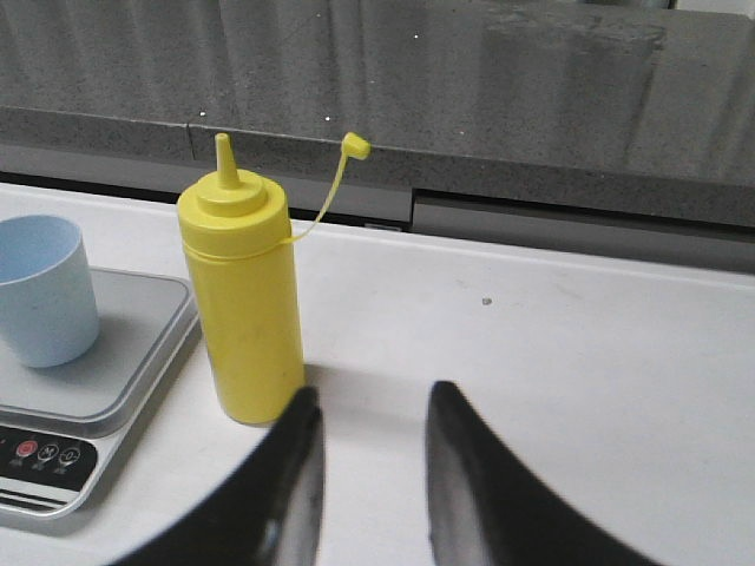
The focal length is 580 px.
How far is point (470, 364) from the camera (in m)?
0.453
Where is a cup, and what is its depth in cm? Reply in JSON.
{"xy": [48, 307], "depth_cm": 35.8}
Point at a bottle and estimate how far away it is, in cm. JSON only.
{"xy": [234, 223], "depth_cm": 30.5}
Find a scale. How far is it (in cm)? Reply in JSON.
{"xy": [69, 413], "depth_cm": 36.7}
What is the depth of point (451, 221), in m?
0.590
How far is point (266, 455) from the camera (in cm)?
8.6
